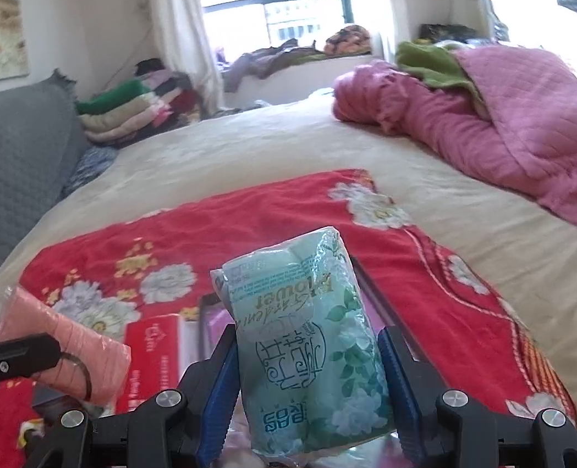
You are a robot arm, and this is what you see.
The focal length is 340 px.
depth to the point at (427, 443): 6.1 cm
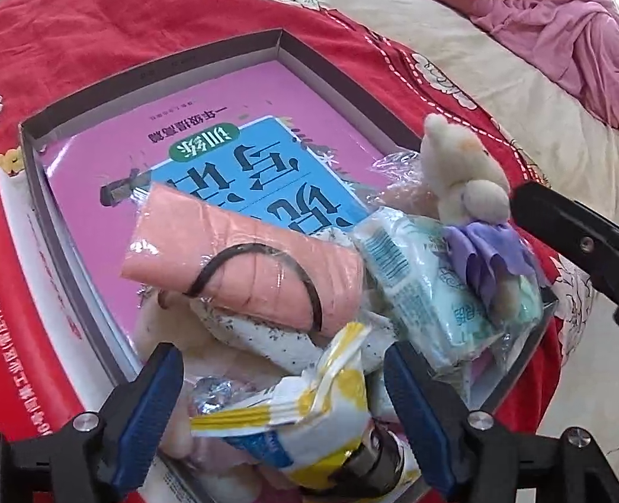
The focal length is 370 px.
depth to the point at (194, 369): 13.3 cm
